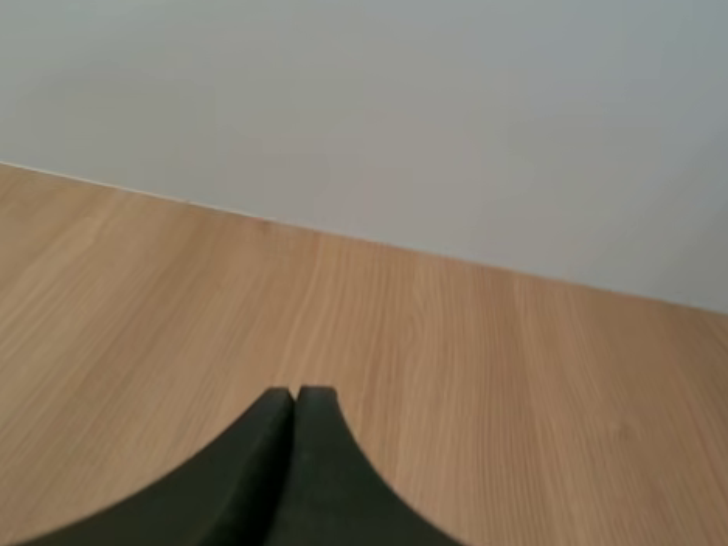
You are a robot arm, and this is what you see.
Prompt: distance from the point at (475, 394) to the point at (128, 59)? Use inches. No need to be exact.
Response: 14 inches

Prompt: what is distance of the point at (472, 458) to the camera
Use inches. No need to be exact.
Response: 13 inches

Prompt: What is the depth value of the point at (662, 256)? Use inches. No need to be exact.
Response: 19 inches

